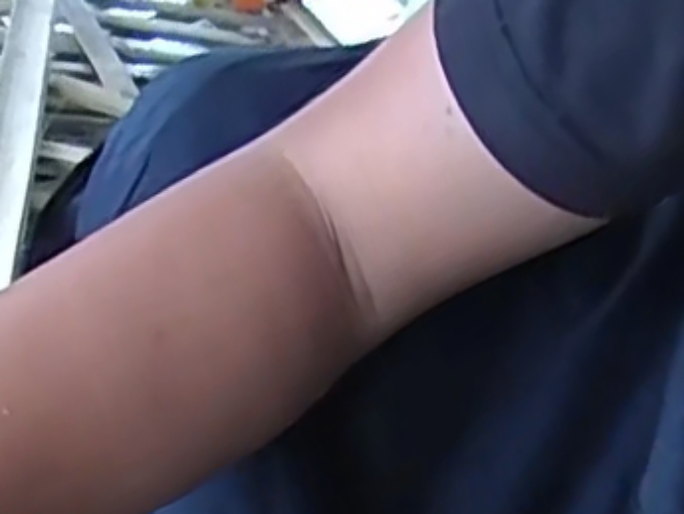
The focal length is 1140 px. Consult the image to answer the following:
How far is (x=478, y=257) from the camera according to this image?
0.353m

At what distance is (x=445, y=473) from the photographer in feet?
1.390

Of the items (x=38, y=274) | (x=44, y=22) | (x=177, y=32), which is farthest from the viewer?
(x=177, y=32)

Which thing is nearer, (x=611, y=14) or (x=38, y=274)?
(x=611, y=14)

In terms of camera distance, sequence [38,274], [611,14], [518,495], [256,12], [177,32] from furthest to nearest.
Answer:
[256,12], [177,32], [518,495], [38,274], [611,14]

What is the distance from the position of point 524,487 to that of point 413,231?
0.124 meters

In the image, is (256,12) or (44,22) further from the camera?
(256,12)

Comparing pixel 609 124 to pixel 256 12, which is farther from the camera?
pixel 256 12

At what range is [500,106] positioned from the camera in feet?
1.023

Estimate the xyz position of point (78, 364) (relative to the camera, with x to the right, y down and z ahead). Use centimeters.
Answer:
(-7.2, 2.9, 30.6)

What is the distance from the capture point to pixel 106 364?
1.016 ft

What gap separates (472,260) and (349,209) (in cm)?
4.3

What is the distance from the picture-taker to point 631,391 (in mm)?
433

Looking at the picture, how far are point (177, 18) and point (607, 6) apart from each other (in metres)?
0.667

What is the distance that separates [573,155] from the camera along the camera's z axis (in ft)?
1.018

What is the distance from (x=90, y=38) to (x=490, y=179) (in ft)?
1.704

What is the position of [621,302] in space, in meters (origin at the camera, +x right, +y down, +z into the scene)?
(0.107, 0.018, 0.442)

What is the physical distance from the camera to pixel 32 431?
297 millimetres

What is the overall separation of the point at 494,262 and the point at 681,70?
0.089 meters

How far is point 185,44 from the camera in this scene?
2.851 ft

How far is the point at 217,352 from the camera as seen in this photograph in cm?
33.1

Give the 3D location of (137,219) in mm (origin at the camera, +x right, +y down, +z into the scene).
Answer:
(-64, -12, 353)

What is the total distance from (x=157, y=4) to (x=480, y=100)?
653 mm
